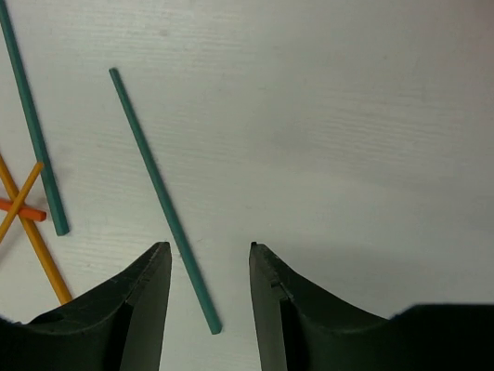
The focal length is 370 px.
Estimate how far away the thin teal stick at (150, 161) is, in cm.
24.4
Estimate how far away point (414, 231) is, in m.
0.215
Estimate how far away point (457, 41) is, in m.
0.190
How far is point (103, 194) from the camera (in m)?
0.250
